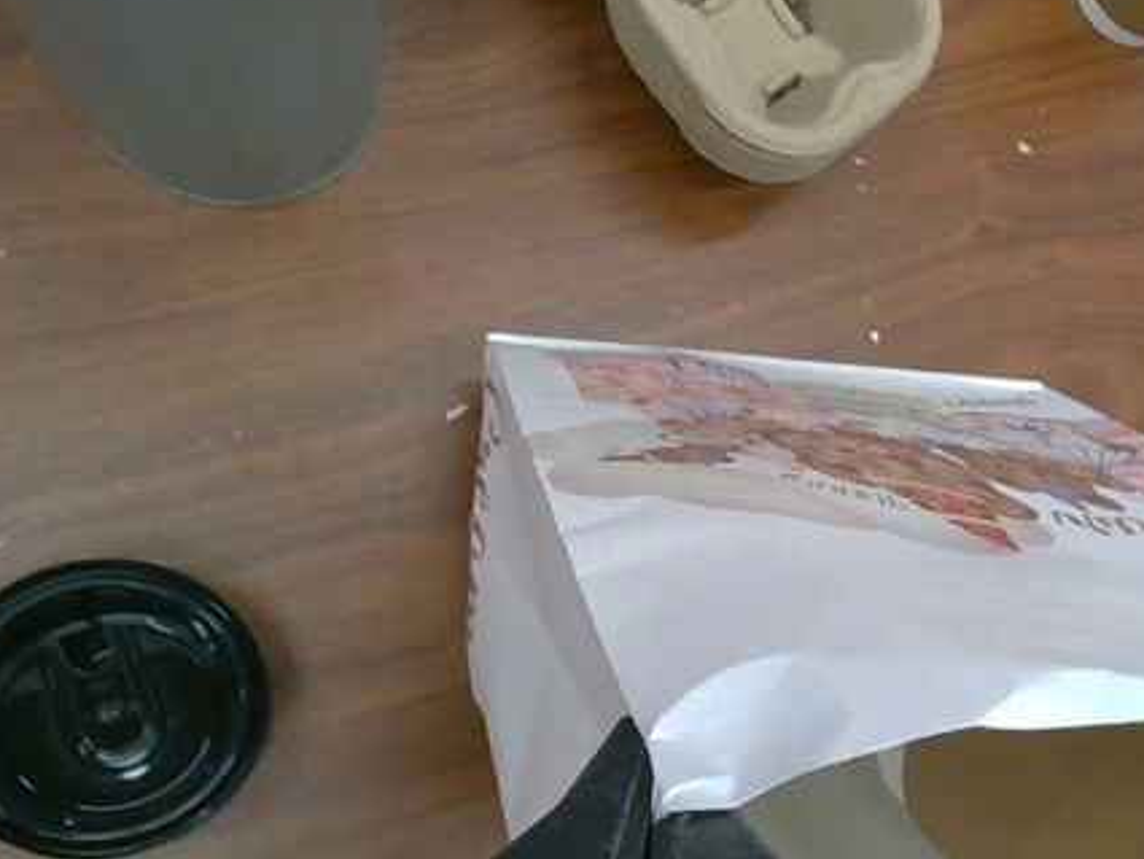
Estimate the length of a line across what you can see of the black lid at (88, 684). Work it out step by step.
Physical span ~ 8.7 cm
Edges: (59, 567), (130, 849)
Apparent span = sqrt((130 - 59)**2 + (849 - 567)**2) = 291 px
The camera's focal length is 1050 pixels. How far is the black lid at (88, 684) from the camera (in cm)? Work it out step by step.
Depth = focal length * physical span / apparent span = 1050 * 8.7 / 291 = 31.4 cm
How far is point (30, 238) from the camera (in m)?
0.34
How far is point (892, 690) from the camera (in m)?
0.13
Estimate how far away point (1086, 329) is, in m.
0.47
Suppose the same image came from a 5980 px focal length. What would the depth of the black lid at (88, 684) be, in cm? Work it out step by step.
Depth = focal length * physical span / apparent span = 5980 * 8.7 / 291 = 178.8 cm
